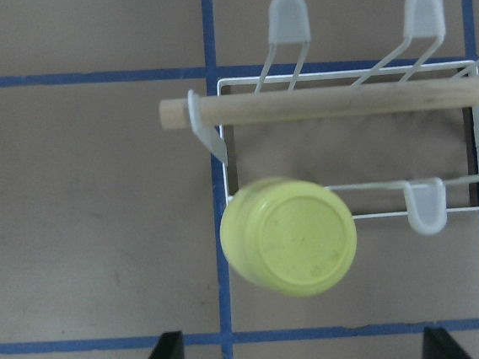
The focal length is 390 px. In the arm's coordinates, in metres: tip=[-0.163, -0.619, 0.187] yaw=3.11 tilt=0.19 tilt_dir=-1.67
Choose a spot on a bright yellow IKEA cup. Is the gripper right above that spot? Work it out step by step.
Bright yellow IKEA cup: pixel (289, 231)
Going straight down, the gripper lands at: (283, 279)
Offset right in the picture ≈ -0.002 m
Offset up in the picture ≈ 0.044 m
Picture right, in the arm's axes = (cos(yaw), sin(yaw)) = (cos(3.11), sin(3.11)) = (-1.000, 0.032)
Picture up, in the arm's axes = (-sin(yaw), cos(yaw)) = (-0.032, -1.000)
Move = offset right × picture right + offset up × picture up = -0.002 × (-1.000, 0.032) + 0.044 × (-0.032, -1.000) = (0.001, -0.044) m
Goal = tip + move = (-0.163, -0.619) + (0.001, -0.044) = (-0.162, -0.663) m
Distance to move = √(0.001² + (-0.044)²) = 0.044 m
Lined up (within 0.02 m)? 0.044 ≥ 0.02, so no
